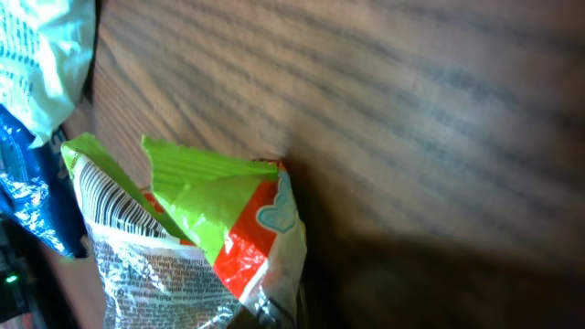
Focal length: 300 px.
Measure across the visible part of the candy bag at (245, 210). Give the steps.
Real size: about 2.9 cm
Edges: (200, 247), (288, 177)
Size in the image = sqrt((288 - 200)^2 + (247 - 177)^2) = 112 px
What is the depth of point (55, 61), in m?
0.152
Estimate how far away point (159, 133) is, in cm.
13.4
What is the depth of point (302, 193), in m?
0.090
